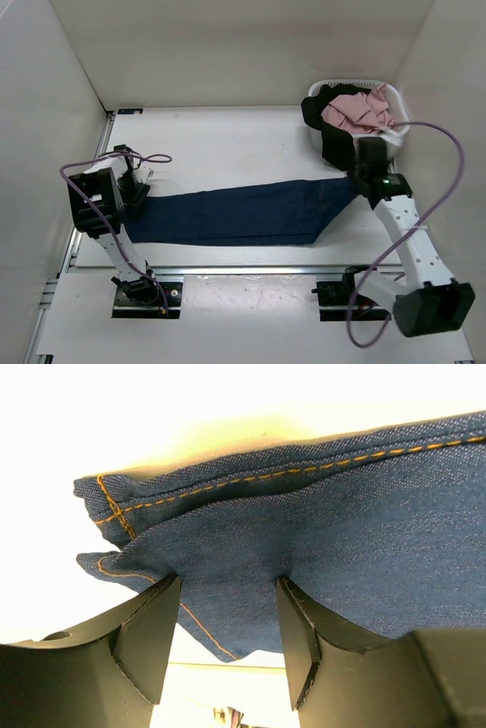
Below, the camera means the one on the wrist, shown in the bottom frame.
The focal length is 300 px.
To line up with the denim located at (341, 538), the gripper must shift right.
